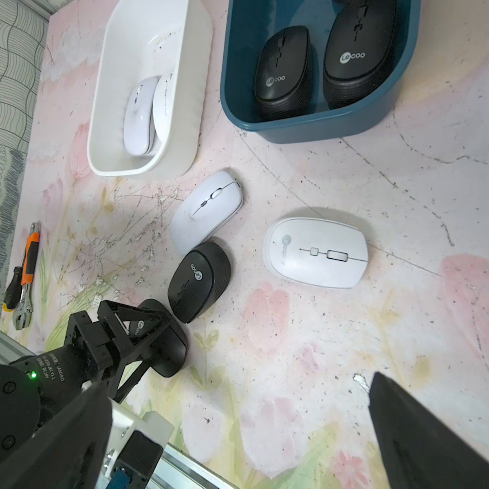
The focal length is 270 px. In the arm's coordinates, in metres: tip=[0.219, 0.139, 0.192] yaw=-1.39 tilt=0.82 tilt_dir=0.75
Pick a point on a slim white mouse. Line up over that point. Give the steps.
Slim white mouse: pixel (313, 250)
Spot straight below the gripper: (339, 336)
Error right in the image ≈ -0.012 m
Error up in the image ≈ 0.070 m
Image right, in the arm's axes = (cos(yaw), sin(yaw)) = (cos(-1.39), sin(-1.39)) = (0.180, -0.984)
Image up, in the arm's axes = (-sin(yaw), cos(yaw)) = (0.984, 0.180)
Move = error right * image right + error up * image up = -0.012 * (0.180, -0.984) + 0.070 * (0.984, 0.180) = (0.067, 0.024) m
Target = tip + move = (0.219, 0.139) + (0.067, 0.024) = (0.286, 0.163) m
Distance to move = sqrt(0.067^2 + 0.024^2) = 0.071 m
Already lined up (within 0.02 m)? 0.071 >= 0.02, so no
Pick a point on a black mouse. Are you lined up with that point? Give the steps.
Black mouse: pixel (284, 70)
Spot straight below the gripper: (339, 336)
Error right in the image ≈ -0.028 m
Error up in the image ≈ 0.239 m
Image right, in the arm's axes = (cos(yaw), sin(yaw)) = (cos(-1.39), sin(-1.39)) = (0.180, -0.984)
Image up, in the arm's axes = (-sin(yaw), cos(yaw)) = (0.984, 0.180)
Move = error right * image right + error up * image up = -0.028 * (0.180, -0.984) + 0.239 * (0.984, 0.180) = (0.230, 0.071) m
Target = tip + move = (0.219, 0.139) + (0.230, 0.071) = (0.449, 0.210) m
Distance to move = sqrt(0.230^2 + 0.071^2) = 0.241 m
Lined up (within 0.02 m)? 0.241 >= 0.02, so no
